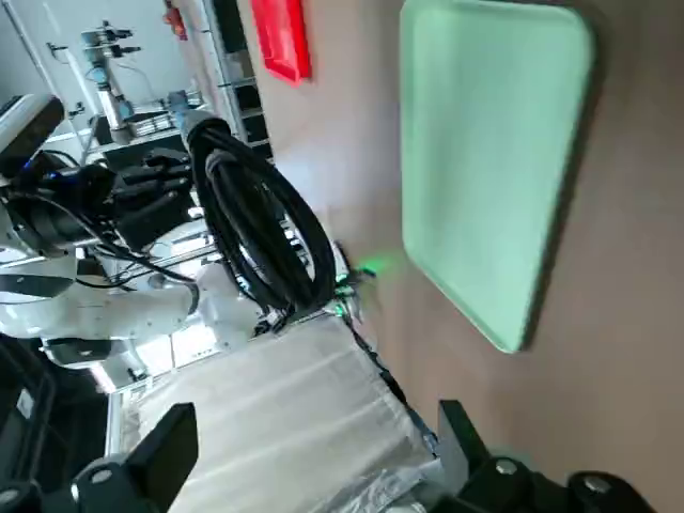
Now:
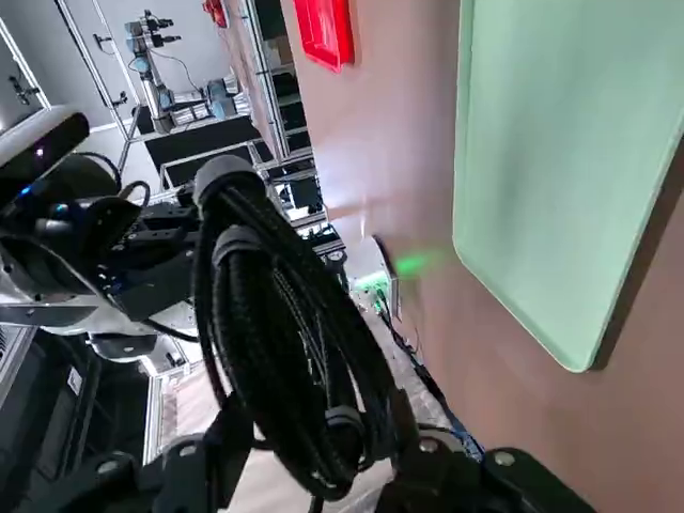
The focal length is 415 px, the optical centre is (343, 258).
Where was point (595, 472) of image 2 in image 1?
[530, 443]
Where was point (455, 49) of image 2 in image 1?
[398, 67]
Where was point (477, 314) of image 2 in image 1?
[427, 309]
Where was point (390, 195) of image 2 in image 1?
[348, 201]
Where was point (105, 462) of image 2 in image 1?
on the gripper
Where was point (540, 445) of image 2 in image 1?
[486, 426]
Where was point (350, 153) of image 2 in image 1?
[310, 162]
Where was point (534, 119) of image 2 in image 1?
[464, 128]
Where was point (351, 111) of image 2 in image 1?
[309, 123]
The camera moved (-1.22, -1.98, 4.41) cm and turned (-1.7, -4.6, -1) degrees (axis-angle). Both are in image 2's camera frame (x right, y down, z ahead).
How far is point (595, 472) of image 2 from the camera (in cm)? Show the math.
Same point in image 1: (530, 443)
Lens distortion: small
Without the rotation = (530, 443) rotated by (1.7, 4.6, 1) degrees = (566, 439)
Parallax in y = 439 - 472 = -33 px
Pixels from centre = 439 - 258 = 181 px
Depth = (focal length · move down - pixels from centre · move ahead) / parallax = (415 · (-1.98) - 181 · 4.41) / (-33) = (-821.7 - 798.21) / (-33) = -1619.91 / (-33) = 49.1 cm
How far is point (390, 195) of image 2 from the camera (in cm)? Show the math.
Same point in image 1: (348, 201)
Lens distortion: small
Without the rotation = (348, 201) rotated by (1.7, 4.6, 1) degrees = (383, 189)
Parallax in x = 383 - 390 = -7 px, too small to triangulate
Depth by eye ≈ 89.2 cm
